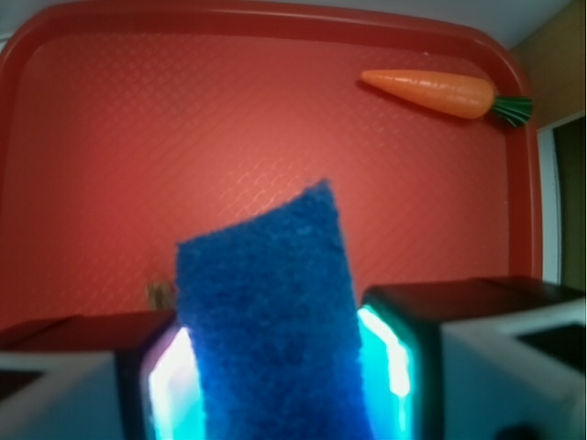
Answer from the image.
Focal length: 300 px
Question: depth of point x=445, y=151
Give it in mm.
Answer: 221mm.

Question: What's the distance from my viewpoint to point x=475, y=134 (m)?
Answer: 0.223m.

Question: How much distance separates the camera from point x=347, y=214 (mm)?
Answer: 214mm.

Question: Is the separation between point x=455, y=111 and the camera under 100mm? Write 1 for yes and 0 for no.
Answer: 0

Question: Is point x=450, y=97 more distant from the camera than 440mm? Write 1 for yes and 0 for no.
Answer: 0

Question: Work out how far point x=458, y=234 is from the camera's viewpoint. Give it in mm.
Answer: 217mm.

